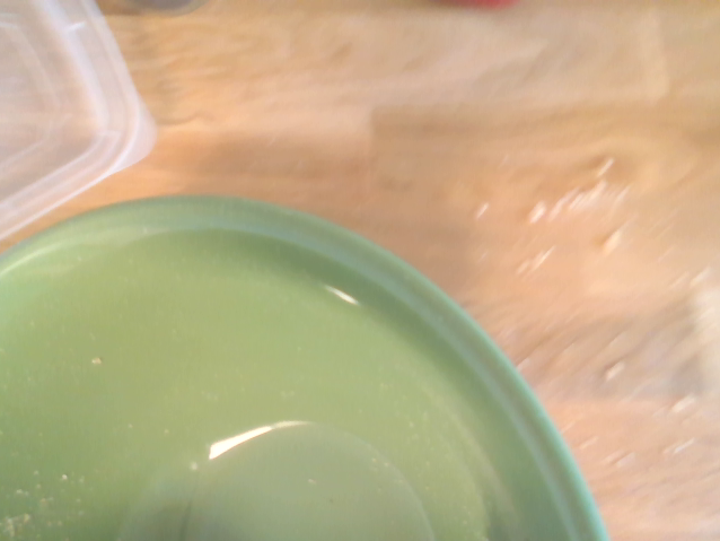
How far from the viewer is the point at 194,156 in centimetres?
32.5

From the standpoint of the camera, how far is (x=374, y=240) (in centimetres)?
31.9

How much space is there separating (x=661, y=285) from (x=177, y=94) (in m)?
0.245

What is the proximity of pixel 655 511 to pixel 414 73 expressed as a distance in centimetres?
22.9

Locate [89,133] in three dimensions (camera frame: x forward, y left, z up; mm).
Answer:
(323, 127, 64)

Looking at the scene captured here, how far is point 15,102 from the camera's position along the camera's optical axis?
32.5 cm

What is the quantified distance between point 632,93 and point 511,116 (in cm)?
6.2

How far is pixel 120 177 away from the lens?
322 millimetres

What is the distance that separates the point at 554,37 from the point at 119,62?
0.701ft

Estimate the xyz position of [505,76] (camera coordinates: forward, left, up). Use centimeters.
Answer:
(33.9, -7.2, 9.6)

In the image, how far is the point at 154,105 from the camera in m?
0.328

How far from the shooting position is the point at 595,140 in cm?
33.5

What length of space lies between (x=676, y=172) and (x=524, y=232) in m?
0.082

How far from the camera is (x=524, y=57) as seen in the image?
1.119 feet

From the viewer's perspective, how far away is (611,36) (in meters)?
0.346

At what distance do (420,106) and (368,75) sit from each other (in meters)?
0.030

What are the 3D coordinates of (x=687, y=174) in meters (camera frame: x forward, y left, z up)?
(0.334, -0.159, 0.047)

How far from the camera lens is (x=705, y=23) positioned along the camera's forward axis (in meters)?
0.352
